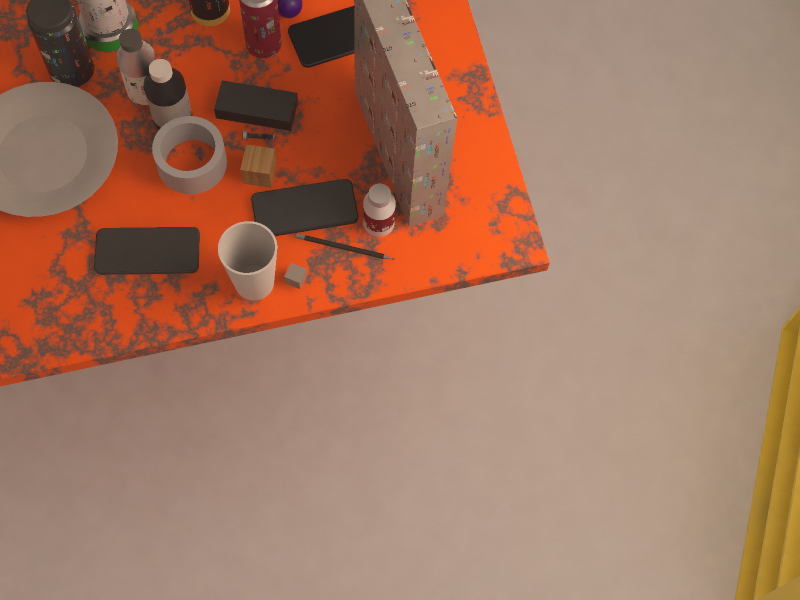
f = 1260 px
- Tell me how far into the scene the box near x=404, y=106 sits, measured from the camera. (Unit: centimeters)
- ~154 cm.
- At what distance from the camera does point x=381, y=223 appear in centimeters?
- ~172 cm.
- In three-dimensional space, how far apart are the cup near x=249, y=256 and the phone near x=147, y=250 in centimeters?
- ~14 cm.
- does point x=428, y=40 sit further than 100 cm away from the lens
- Yes.
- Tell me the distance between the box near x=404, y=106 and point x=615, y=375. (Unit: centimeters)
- ~112 cm.
